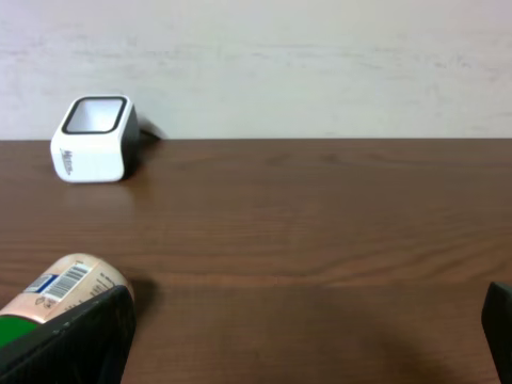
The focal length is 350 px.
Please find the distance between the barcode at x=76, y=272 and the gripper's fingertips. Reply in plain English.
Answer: The barcode at x=76, y=272 is 0.211 m away.
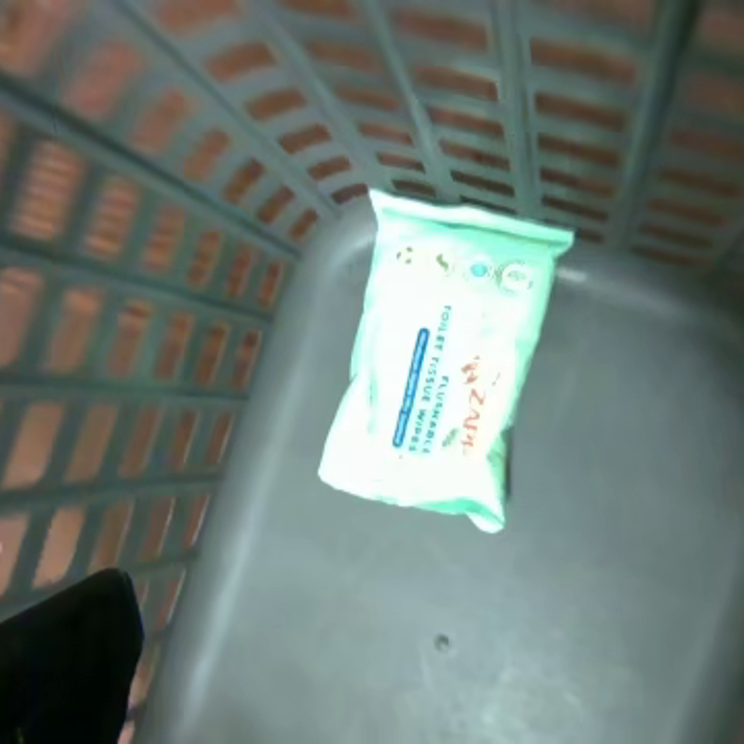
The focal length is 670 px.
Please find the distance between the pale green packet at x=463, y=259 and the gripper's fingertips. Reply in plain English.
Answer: The pale green packet at x=463, y=259 is 0.189 m away.
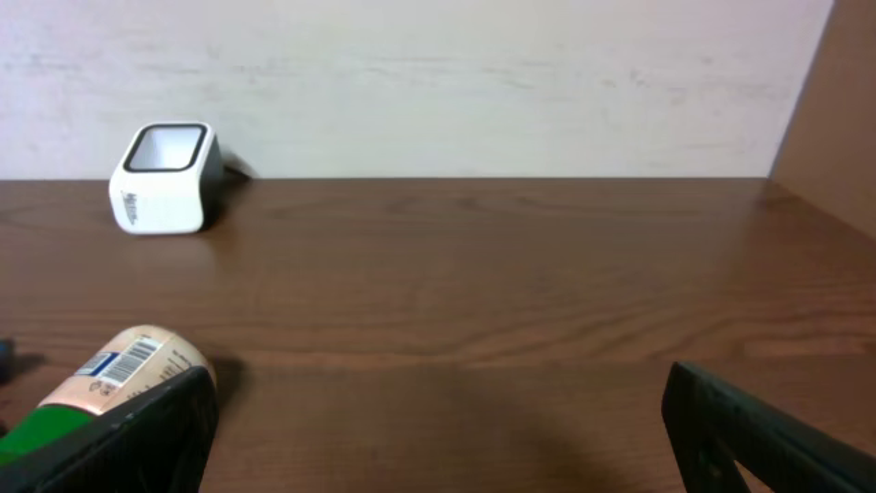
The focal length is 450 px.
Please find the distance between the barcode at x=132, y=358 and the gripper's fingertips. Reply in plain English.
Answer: The barcode at x=132, y=358 is 0.209 m away.
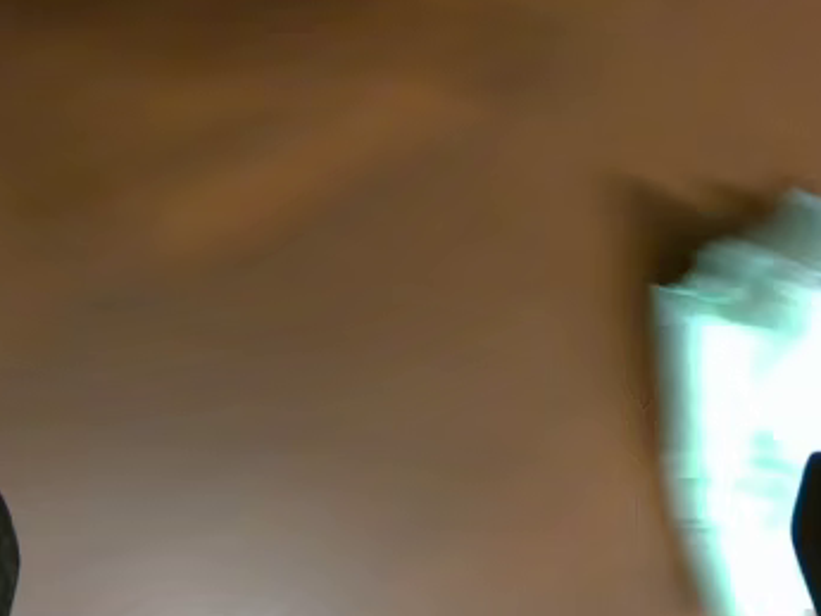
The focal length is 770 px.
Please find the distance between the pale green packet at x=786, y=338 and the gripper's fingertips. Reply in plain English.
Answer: The pale green packet at x=786, y=338 is 0.180 m away.
